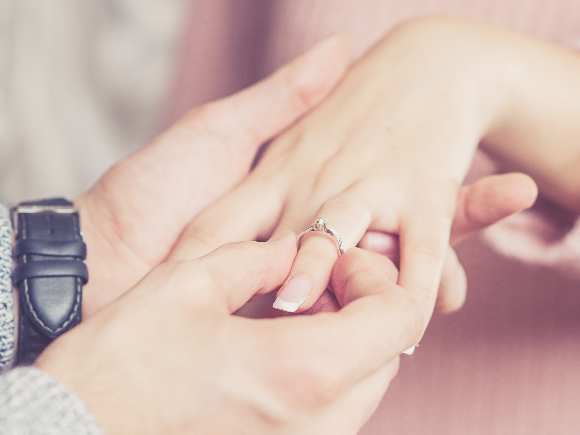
### please estimate depth for the wristwatch @ x=47, y=273
Report lengths in centimetres. Leave out the unit.
29.6

